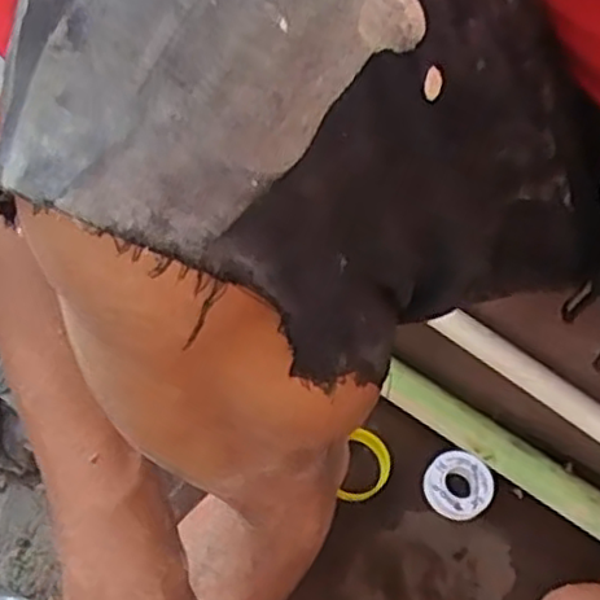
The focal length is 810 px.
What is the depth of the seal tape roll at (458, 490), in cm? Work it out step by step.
Edge pixels: (422, 485), (494, 485)
True size ≈ 5.8 cm
Size in pixels = 494 − 422 = 72 px
Depth = focal length × true size ÷ size in pixels = 810 × 5.8 ÷ 72 = 65.2 cm
